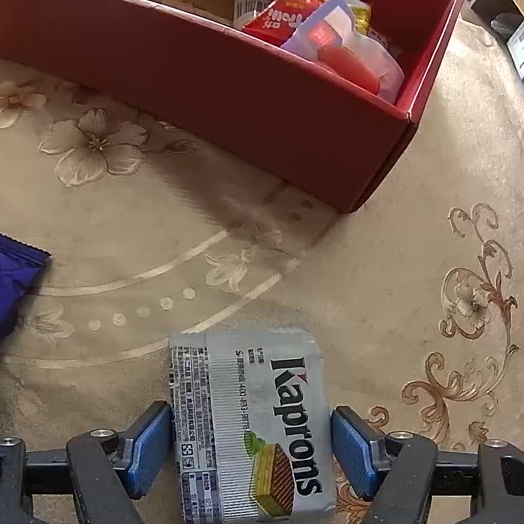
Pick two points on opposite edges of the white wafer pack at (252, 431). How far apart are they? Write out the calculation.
True size ≈ 6.0 cm
Endpoints: (244, 329), (259, 520)
Size in pixels = √((259 − 244)² + (520 − 329)²) = 192 px
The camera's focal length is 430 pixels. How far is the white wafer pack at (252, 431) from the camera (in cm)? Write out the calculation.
Distance from the camera = focal length × true size ÷ size in pixels = 430 × 6.0 ÷ 192 = 13.4 cm
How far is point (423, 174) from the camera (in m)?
0.21
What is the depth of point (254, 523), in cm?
11.8
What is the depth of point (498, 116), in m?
0.25
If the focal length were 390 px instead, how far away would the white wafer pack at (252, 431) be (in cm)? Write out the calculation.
Distance from the camera = focal length × true size ÷ size in pixels = 390 × 6.0 ÷ 192 = 12.2 cm
